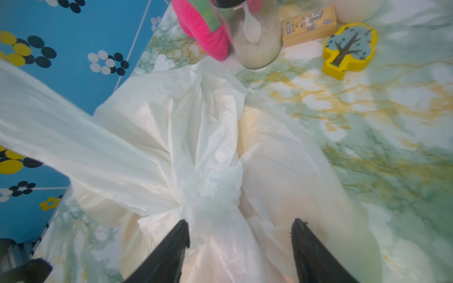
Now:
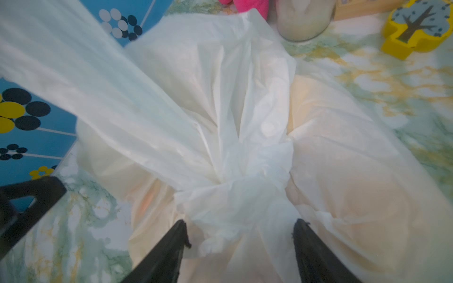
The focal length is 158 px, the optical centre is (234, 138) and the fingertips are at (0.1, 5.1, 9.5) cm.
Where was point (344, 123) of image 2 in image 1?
[280, 146]
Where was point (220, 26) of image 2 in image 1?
[169, 83]
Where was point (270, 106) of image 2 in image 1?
[222, 135]
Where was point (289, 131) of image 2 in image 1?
[241, 154]
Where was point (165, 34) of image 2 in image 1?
[127, 97]
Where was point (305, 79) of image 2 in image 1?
[252, 109]
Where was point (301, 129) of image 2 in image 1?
[250, 152]
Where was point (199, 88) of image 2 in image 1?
[155, 132]
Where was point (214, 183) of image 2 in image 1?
[173, 207]
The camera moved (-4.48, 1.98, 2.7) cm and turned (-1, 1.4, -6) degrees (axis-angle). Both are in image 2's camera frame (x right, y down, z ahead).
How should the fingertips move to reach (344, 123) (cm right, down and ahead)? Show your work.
In image 1: (280, 146)
Lens distortion: small
Without the rotation = (280, 146) rotated by (1, -1.4, 6) degrees = (275, 148)
Parallax in x = 275 - 344 = -69 px
Pixels from centre = 275 - 234 = 41 px
Depth = (focal length * move right - pixels from centre * move ahead) / parallax = (158 * (-4.48) - 41 * 2.7) / (-69) = (-707.84 - 110.7) / (-69) = -818.54 / (-69) = 11.9 cm
Right of the camera = (x - centre x) * depth / focal length = (344 - 234) * 11.9 / 158 = 8.3 cm
Down from the camera = (y - centre y) * depth / focal length = (123 - 138) * 11.9 / 158 = -1.1 cm
Offset = (right, down, depth) - fingertips = (8.3, -1.1, 11.9) - (0.1, 5.1, 9.5) = (8.2, -6.2, 2.4) cm
If I closed now, would that point be between the fingertips? no
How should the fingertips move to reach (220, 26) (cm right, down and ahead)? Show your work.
In image 1: (169, 83)
Lens distortion: small
Without the rotation = (169, 83) rotated by (1, -1.4, 6) degrees = (170, 72)
Parallax in x = 170 - 220 = -50 px
Pixels from centre = 170 - 234 = -64 px
Depth = (focal length * move right - pixels from centre * move ahead) / parallax = (158 * (-4.48) - (-64) * 2.7) / (-50) = (-707.84 - (-172.8)) / (-50) = -535.04 / (-50) = 10.7 cm
Right of the camera ~ -1.0 cm
Down from the camera ~ -7.1 cm
Offset = (right, down, depth) - fingertips = (-1.0, -7.1, 10.7) - (0.1, 5.1, 9.5) = (-1.1, -12.2, 1.2) cm
If I closed now, would that point be between the fingertips? no
